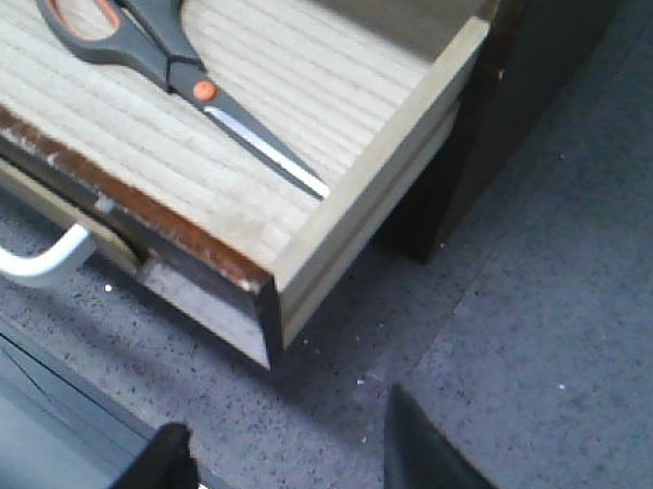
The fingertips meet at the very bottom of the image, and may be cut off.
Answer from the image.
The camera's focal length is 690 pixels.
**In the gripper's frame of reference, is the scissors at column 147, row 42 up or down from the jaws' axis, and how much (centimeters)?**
6.1 cm up

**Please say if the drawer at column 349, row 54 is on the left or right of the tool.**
right

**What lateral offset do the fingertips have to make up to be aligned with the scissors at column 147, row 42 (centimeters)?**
6.8 cm to the left

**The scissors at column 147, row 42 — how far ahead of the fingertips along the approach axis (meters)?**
0.247 m

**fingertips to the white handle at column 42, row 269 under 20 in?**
yes

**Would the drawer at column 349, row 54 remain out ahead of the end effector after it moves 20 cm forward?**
yes

